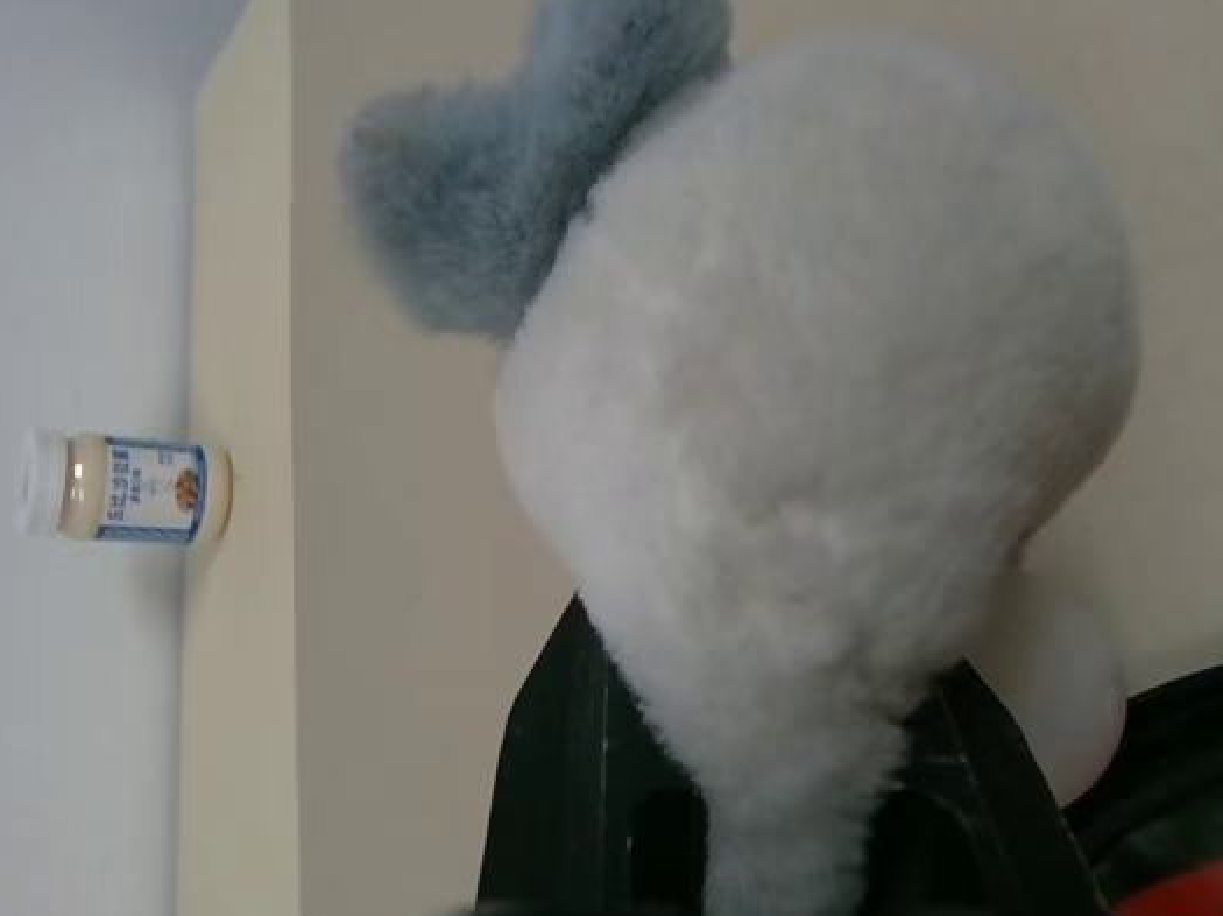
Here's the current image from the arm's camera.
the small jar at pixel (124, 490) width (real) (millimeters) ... 58
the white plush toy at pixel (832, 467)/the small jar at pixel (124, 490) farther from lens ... small jar
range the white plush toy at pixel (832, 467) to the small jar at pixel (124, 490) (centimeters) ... 52.9
